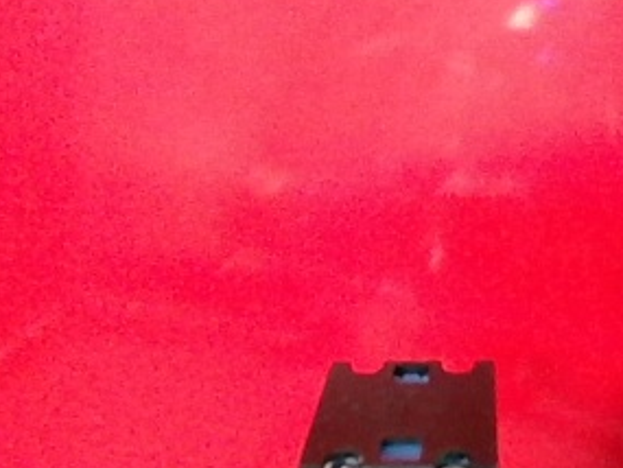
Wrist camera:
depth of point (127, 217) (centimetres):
22.3
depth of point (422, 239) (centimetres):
20.4
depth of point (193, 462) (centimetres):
24.1
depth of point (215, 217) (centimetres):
21.7
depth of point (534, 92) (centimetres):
18.7
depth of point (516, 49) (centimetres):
18.5
